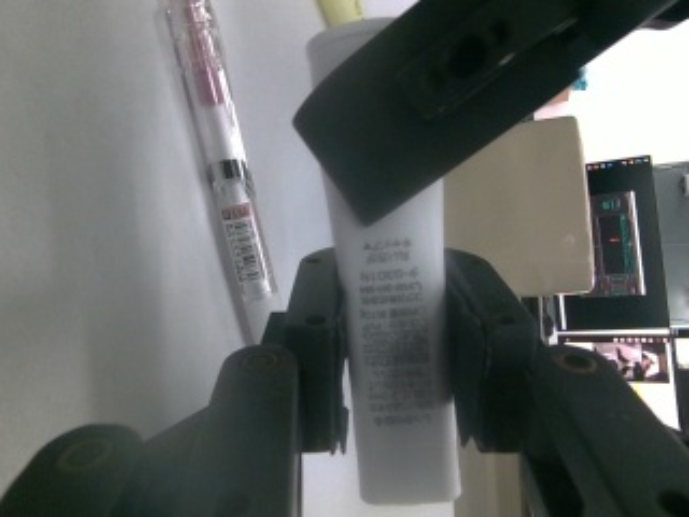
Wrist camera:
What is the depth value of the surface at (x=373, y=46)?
6.8 centimeters
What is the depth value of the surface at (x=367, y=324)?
8.4 centimeters
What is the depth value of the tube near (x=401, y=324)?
8.4 centimeters
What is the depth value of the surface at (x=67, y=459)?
5.4 centimeters
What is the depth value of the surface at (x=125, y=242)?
10.9 centimeters
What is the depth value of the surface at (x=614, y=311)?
166.5 centimeters
